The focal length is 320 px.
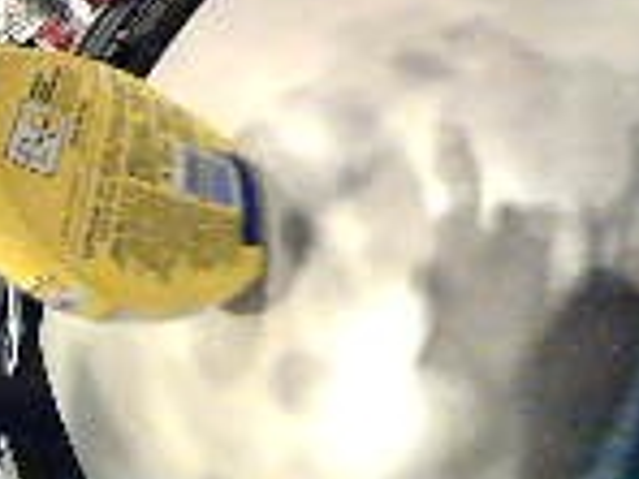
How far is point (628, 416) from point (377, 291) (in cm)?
10.3

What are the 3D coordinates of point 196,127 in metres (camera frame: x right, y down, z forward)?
(-0.061, -0.053, 0.151)

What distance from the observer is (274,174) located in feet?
0.60

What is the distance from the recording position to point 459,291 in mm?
120

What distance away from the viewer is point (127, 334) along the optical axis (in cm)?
23.2

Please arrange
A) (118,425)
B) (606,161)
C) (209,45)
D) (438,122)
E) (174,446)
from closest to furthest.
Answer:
(606,161)
(438,122)
(174,446)
(118,425)
(209,45)

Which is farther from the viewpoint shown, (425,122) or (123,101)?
(425,122)

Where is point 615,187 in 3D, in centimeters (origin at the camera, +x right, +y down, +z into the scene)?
(11.2, -1.9, 9.2)

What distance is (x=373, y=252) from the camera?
5.66 inches

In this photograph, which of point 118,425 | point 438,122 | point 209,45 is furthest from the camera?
point 209,45

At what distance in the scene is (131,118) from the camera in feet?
0.37

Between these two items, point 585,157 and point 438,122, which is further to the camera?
point 438,122

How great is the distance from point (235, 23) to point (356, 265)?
9.79 inches

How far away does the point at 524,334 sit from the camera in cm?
10.2

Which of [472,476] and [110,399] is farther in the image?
[110,399]

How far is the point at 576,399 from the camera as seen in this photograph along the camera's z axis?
85 mm

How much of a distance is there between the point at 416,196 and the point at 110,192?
0.389ft

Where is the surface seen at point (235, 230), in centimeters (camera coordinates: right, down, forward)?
(-3.9, -0.4, 15.1)

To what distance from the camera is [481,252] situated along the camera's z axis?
118 millimetres

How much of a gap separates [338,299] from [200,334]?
94mm

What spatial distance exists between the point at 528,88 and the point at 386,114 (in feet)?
0.23

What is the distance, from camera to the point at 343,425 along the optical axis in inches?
5.24
